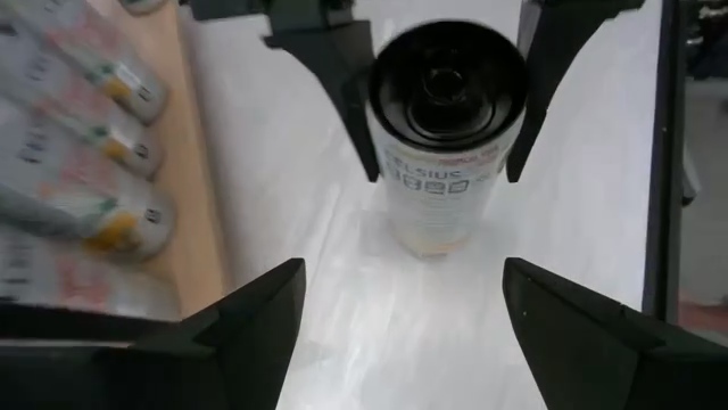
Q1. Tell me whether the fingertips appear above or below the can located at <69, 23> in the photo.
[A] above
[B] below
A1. B

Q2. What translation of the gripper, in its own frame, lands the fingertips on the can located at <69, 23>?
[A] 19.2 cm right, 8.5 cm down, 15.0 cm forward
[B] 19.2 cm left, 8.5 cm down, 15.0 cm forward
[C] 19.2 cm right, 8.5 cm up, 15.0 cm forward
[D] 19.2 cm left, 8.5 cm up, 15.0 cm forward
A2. D

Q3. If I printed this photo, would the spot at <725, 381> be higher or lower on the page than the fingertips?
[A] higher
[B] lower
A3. B

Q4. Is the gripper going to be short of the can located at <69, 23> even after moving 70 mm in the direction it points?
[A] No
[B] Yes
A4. B

